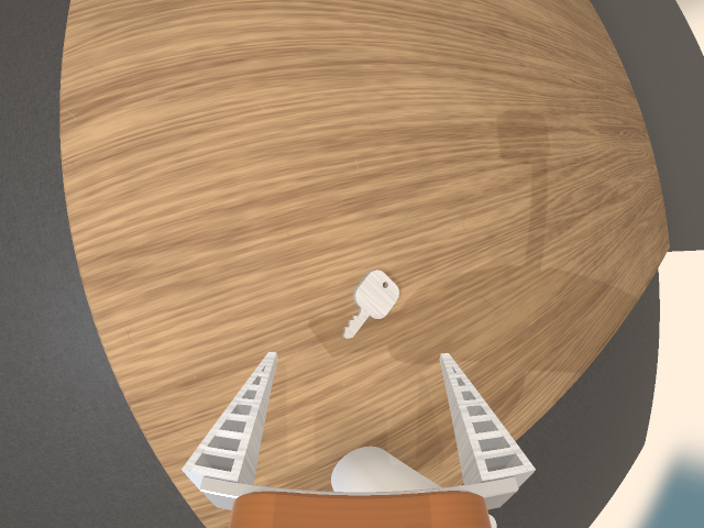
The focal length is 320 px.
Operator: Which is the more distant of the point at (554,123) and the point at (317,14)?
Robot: point at (554,123)
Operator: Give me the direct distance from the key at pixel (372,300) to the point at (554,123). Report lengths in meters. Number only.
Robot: 0.303
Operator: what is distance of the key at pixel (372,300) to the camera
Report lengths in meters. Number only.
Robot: 0.193
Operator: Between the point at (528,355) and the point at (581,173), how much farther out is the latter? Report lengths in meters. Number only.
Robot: 0.053
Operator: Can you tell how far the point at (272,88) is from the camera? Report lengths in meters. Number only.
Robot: 0.174
